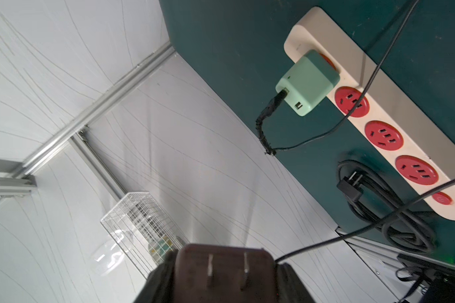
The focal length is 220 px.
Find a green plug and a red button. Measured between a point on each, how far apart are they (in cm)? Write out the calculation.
Green plug: at (306, 82), depth ≈ 21.1 cm
Red button: at (442, 198), depth ≈ 21.8 cm
Difference in the image plane ≈ 17.2 cm
Depth difference = 21.8 − 21.1 = 0.7 cm
Distance = √(difference in the image plane² + depth difference²) = √(17.2² + 0.7²) = 17.2 cm
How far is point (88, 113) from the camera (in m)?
0.67
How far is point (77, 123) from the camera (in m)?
0.66
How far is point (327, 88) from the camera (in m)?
0.21
